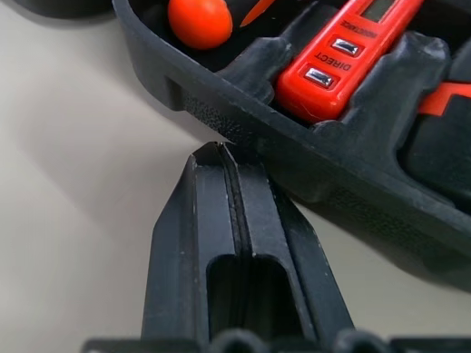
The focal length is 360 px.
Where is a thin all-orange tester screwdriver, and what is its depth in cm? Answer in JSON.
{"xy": [316, 87], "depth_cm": 9.3}
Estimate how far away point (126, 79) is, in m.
0.12
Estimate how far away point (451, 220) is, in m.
0.07
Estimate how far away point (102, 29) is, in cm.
12.6
